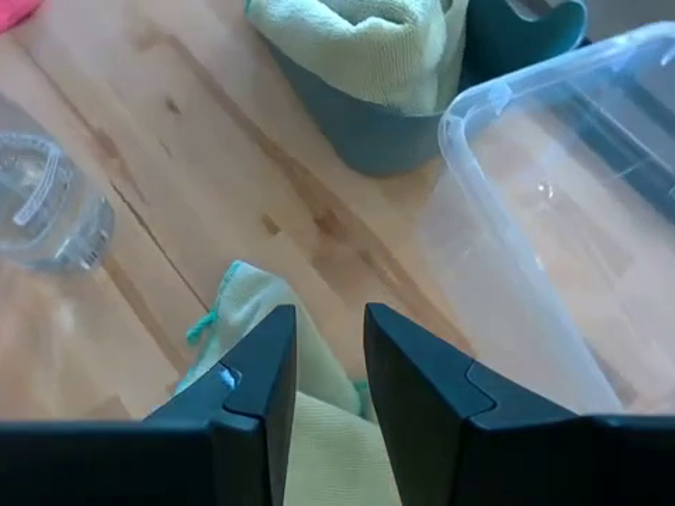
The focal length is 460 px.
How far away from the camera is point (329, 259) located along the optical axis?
0.38 meters

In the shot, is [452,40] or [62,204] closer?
[62,204]

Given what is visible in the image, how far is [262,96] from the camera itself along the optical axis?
41.7 cm

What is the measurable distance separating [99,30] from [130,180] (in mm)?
166

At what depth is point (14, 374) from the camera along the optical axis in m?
0.32

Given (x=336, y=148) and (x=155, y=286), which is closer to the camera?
(x=155, y=286)

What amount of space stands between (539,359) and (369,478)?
0.410 feet

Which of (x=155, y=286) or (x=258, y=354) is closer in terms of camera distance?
(x=258, y=354)

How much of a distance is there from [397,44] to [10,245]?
25.2 cm

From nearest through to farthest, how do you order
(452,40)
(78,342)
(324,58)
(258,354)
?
(258,354)
(324,58)
(78,342)
(452,40)

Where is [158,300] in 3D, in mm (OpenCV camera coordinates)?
(-141, 37, 350)

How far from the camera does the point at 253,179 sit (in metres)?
0.39

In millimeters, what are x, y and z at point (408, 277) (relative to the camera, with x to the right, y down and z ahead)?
(57, 20, 381)

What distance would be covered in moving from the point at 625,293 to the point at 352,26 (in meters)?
0.32

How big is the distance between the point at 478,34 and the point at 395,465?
415 mm

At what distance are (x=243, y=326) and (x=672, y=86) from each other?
1.059ft

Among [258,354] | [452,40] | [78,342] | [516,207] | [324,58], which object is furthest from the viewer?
[516,207]

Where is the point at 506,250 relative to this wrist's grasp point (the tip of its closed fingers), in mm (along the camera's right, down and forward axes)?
(84, -19, 130)

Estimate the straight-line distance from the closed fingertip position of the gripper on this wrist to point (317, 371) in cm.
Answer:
22.5

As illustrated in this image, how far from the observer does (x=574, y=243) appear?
1.342ft

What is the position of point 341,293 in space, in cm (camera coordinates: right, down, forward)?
(0.2, 3.2, 37.0)

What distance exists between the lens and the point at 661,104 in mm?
331

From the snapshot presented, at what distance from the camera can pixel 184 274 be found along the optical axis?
0.36 metres

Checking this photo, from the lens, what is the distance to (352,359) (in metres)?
0.36

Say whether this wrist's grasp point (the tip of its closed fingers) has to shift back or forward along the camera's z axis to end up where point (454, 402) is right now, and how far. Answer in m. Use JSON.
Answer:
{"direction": "back", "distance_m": 0.044}

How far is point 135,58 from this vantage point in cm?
41.3

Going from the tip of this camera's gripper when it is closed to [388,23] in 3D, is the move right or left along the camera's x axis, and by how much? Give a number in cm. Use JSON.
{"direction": "right", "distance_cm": 2.5}
